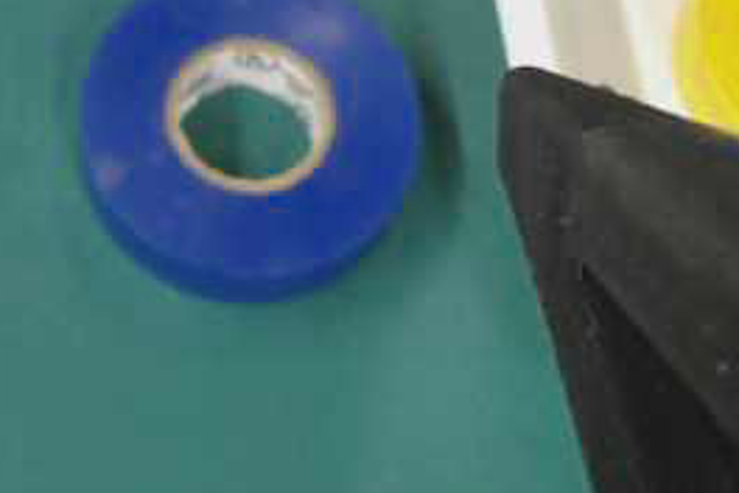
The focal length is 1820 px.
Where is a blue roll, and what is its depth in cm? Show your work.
Pixel: (219, 236)
Edges: (127, 12), (364, 250)
Apparent span = sqrt((364 - 127)^2 + (250 - 12)^2) = 336 px
Real span: about 7.4 cm
Depth = focal length * real span / apparent span = 1820 * 7.4 / 336 = 40.1 cm
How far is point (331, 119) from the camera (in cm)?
39.3
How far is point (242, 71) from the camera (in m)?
0.405
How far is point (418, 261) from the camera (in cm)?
39.7
